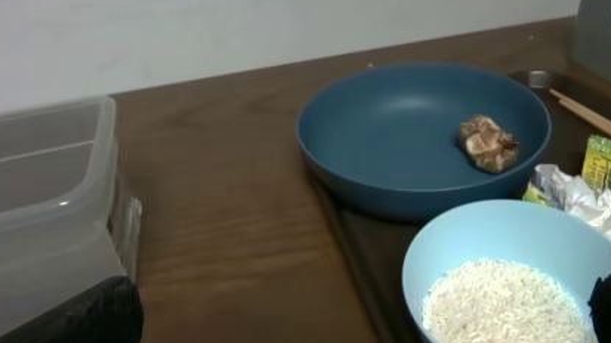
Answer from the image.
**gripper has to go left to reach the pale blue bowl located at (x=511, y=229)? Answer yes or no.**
no

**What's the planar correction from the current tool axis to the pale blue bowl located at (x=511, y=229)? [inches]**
right by 3.4 inches; down by 4.2 inches

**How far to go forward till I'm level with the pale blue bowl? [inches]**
6.4 inches

